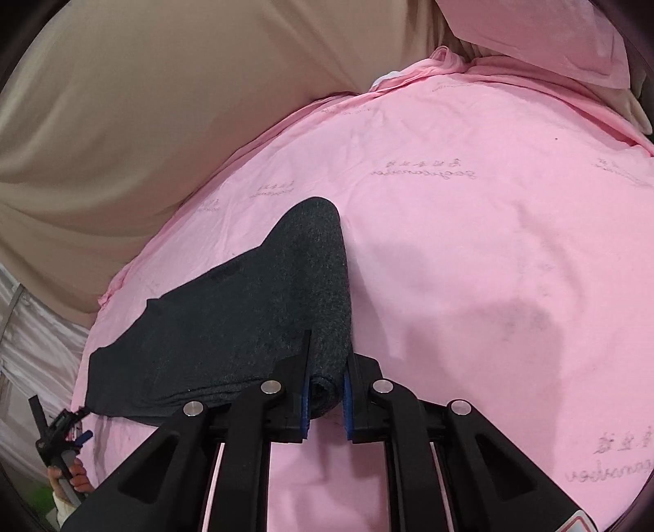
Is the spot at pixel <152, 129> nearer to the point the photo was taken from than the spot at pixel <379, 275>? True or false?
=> False
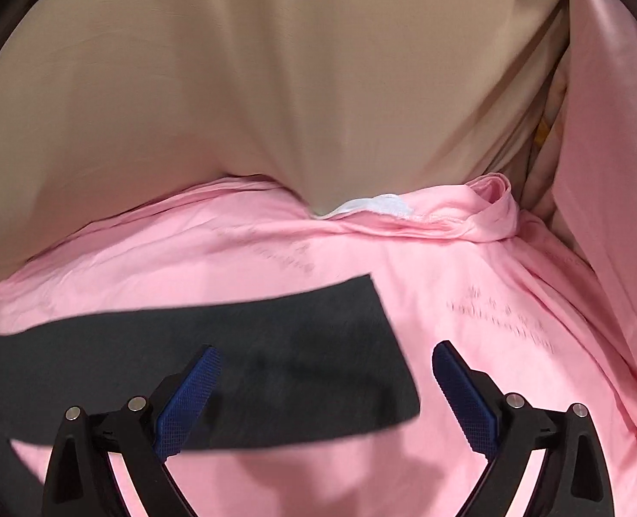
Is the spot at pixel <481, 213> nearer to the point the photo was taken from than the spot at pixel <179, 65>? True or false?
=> False
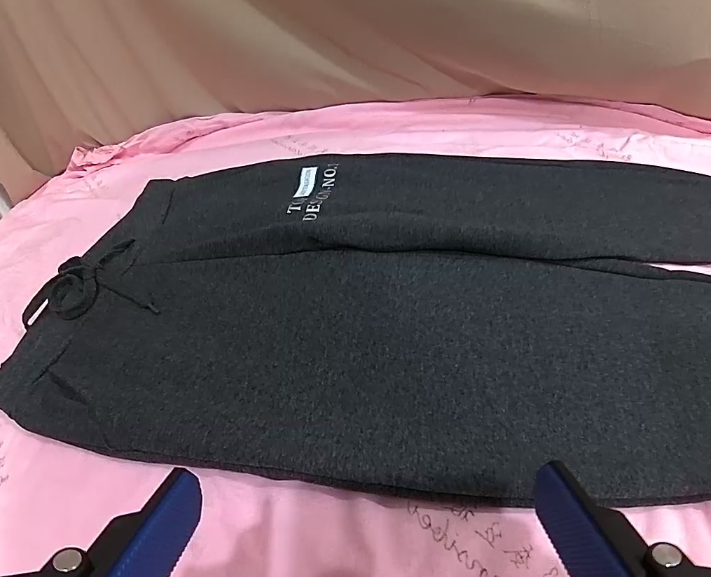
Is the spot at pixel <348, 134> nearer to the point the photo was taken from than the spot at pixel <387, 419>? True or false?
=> False
